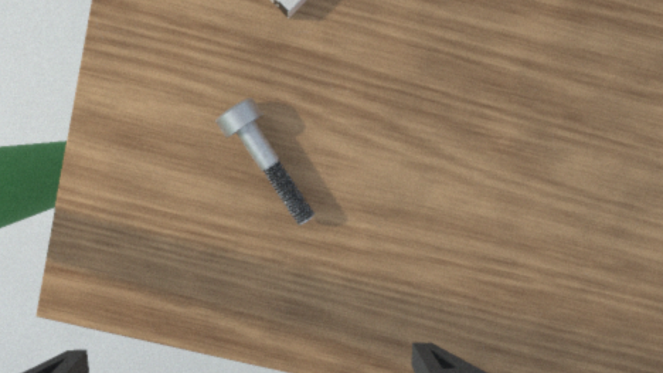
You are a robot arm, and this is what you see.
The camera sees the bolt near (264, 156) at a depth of 36 cm.
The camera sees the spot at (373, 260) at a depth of 41 cm.
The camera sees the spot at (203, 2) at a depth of 36 cm.
